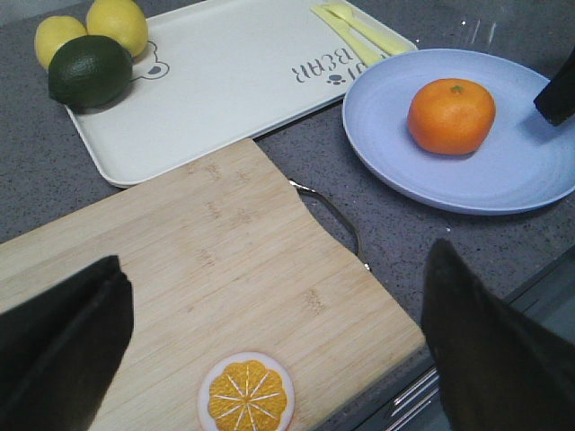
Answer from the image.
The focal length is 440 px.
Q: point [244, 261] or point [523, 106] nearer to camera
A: Point [244, 261]
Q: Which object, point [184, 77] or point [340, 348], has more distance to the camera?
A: Point [184, 77]
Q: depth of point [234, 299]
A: 31.4 centimetres
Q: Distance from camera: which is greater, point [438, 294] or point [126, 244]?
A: Point [126, 244]
